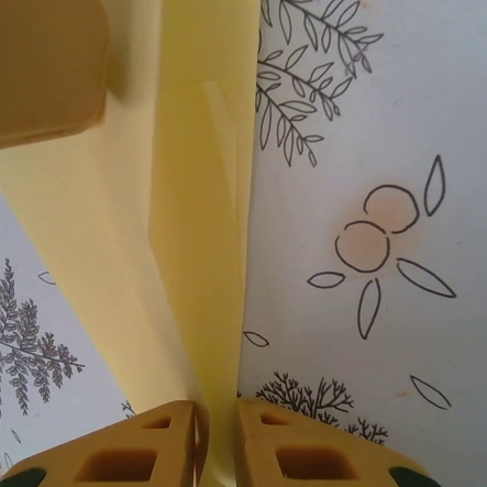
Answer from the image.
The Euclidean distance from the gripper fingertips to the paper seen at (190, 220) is 44 mm.
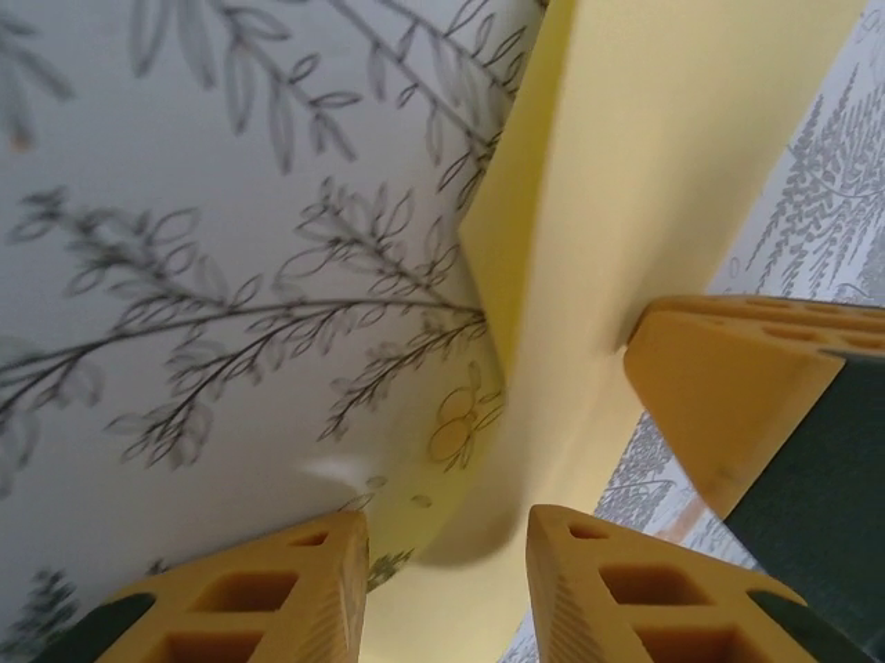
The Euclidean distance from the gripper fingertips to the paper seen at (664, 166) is 81 mm.
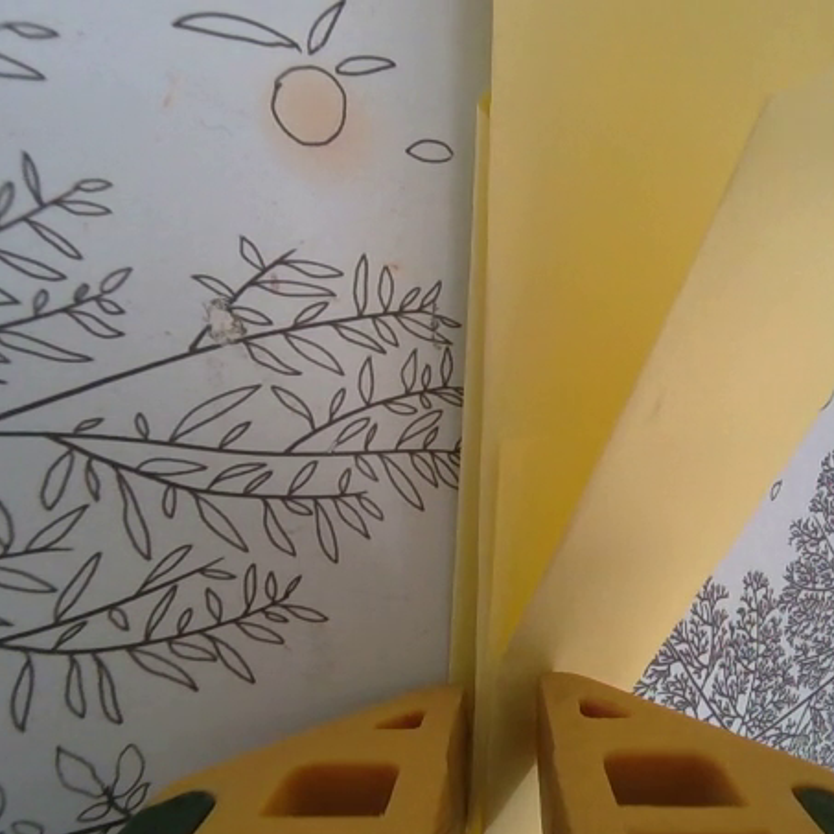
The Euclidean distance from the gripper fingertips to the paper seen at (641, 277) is 62 mm.
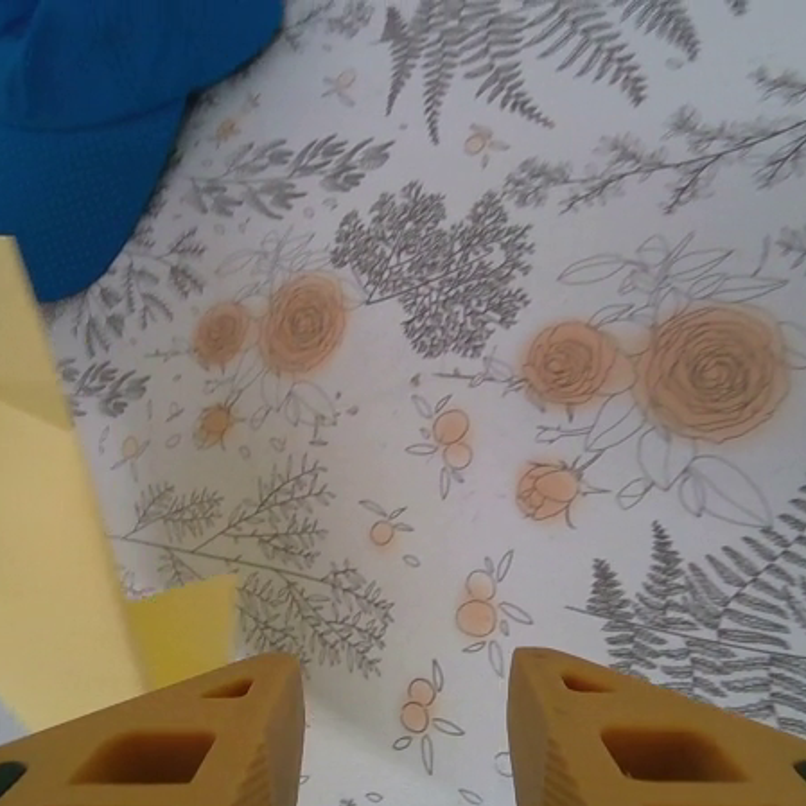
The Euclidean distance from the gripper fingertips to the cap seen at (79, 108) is 313 mm.
